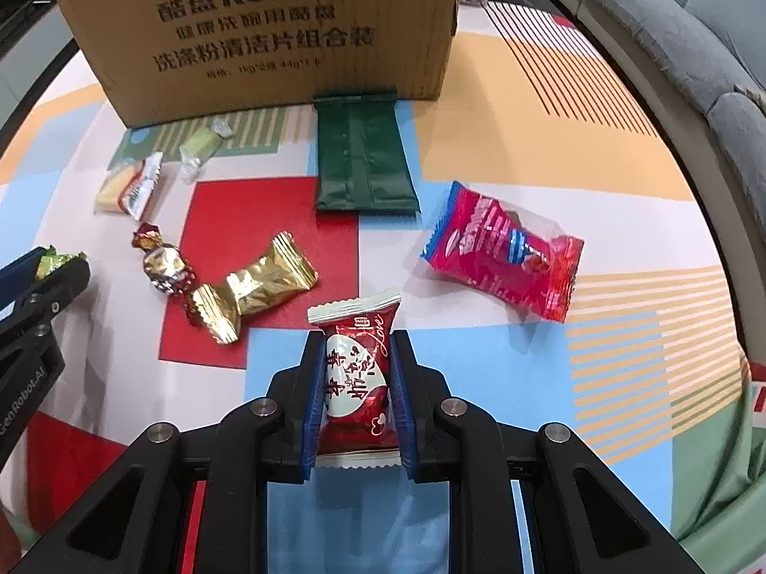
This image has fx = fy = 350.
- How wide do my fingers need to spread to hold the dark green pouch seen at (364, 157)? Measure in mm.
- 48mm.
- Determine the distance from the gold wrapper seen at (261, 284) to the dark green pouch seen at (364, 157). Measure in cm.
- 8.6cm.
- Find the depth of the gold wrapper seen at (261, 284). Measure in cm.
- 15.0cm.
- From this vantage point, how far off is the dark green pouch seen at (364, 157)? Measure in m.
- 0.184m.
